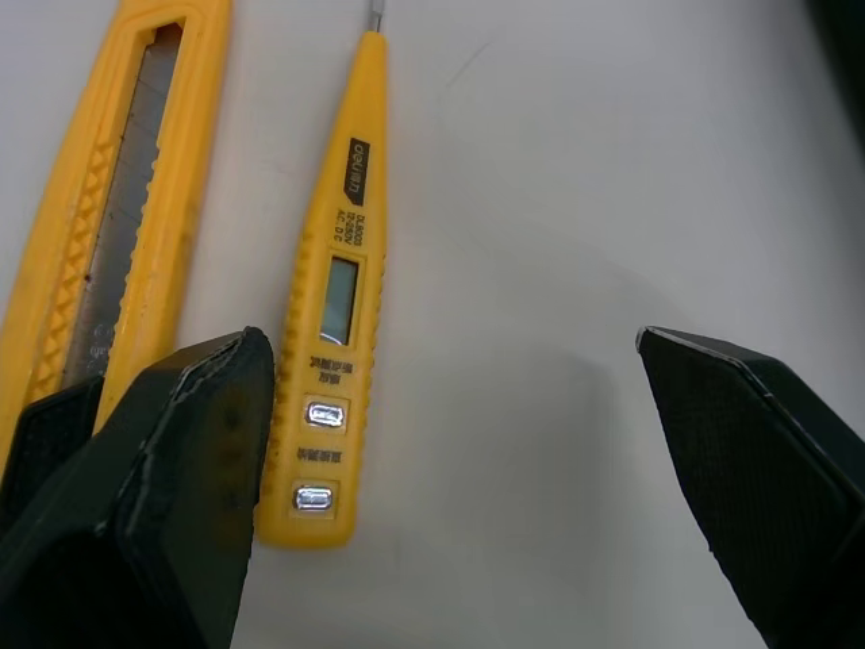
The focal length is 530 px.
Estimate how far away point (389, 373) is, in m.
0.111
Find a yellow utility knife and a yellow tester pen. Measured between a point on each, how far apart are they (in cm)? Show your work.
Yellow utility knife: at (114, 203), depth ≈ 11.6 cm
Yellow tester pen: at (333, 291), depth ≈ 10.6 cm
Offset in the image plane ≈ 5.4 cm
Depth offset = 11.6 - 10.6 = 1.0 cm
Total distance = √(offset in the image plane² + depth offset²) = √(5.4² + 1.0²) = 5.5 cm
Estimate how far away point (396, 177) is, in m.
0.123
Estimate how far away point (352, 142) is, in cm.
11.8
